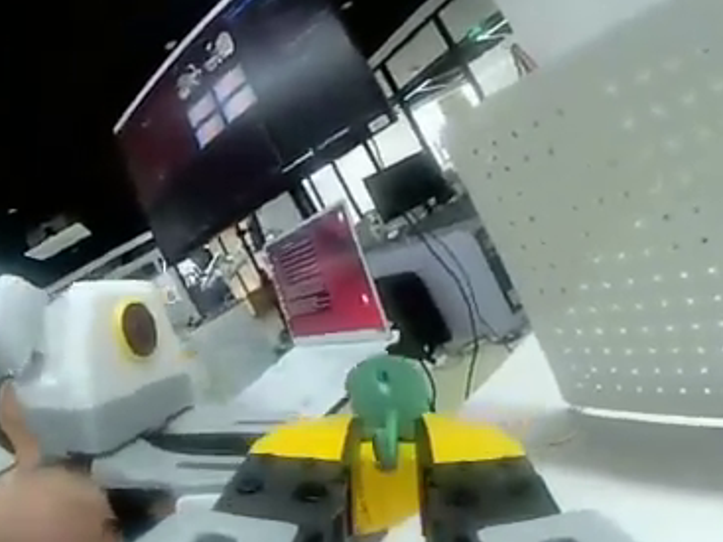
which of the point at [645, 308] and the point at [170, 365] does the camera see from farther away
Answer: point at [645, 308]
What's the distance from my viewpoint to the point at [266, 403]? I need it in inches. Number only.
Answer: 28.5
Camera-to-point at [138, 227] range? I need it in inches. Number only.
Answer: 209.0
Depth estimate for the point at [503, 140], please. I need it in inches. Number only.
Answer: 13.3
